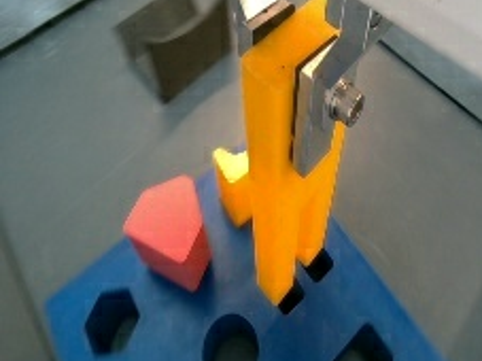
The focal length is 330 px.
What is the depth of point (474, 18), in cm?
6.3
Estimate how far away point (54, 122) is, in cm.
41.7
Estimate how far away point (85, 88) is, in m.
0.44
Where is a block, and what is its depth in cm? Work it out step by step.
Pixel: (164, 226)
Opposite edges: (134, 245), (204, 229)
Apparent size = sqrt((204 - 134)^2 + (245 - 229)^2) = 72 px
Actual size ≈ 5.2 cm
Distance from the camera = focal length * actual size / apparent size = 330 * 5.2 / 72 = 23.8 cm
